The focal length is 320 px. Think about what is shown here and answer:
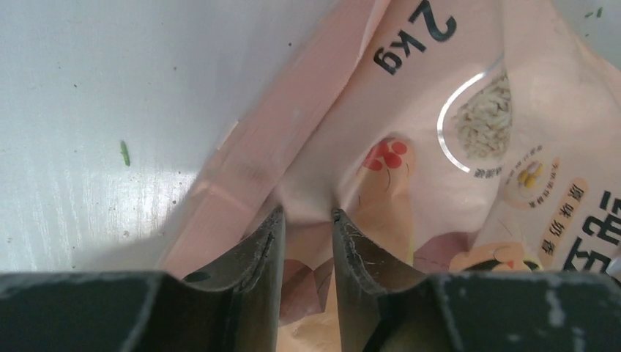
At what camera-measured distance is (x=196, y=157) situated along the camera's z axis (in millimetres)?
138

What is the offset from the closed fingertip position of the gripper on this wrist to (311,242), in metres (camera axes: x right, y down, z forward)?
(0.001, 0.014, 0.007)

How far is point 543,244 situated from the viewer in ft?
0.63

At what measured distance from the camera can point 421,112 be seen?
15.4 cm

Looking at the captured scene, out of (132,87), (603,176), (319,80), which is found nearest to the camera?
(132,87)

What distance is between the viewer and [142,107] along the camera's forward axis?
12.0 centimetres

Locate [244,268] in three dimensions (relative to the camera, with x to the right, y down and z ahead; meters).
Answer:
(-0.017, 0.023, 0.080)

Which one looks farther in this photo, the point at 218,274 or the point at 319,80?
the point at 319,80

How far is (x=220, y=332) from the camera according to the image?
0.177 ft

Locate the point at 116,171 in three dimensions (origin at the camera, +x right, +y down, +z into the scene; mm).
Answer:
(-80, -2, 127)

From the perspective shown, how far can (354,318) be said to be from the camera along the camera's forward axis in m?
0.07

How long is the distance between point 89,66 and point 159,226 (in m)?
0.07

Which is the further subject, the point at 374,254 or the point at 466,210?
the point at 466,210

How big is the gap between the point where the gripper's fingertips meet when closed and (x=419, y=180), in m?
0.06

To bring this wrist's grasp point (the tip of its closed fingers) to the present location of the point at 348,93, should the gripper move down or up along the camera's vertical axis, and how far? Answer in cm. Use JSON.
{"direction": "up", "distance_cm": 5.6}

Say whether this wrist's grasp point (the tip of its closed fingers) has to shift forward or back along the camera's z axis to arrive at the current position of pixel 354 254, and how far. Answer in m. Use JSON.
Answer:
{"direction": "back", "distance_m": 0.059}

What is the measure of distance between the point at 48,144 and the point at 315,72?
0.11 meters

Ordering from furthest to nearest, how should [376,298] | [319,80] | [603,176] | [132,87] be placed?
[603,176] → [319,80] → [132,87] → [376,298]

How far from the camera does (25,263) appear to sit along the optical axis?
0.13m

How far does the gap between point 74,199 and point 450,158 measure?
17.2 centimetres

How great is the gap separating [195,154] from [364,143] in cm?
7.8

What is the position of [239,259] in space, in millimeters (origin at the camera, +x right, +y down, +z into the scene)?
(-20, 23, 87)

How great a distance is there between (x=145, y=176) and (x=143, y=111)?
28 mm

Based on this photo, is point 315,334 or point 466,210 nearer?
point 315,334

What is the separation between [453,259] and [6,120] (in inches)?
7.81

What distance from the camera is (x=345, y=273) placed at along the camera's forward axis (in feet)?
0.30

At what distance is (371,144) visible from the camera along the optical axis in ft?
0.50
